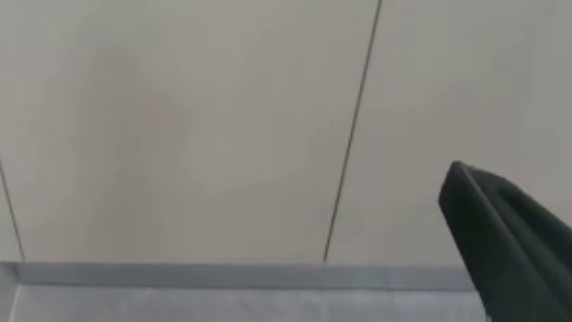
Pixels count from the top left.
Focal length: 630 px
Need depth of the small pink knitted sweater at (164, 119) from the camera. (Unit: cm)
I'd need a view that shows the small pink knitted sweater, and this one doesn't.
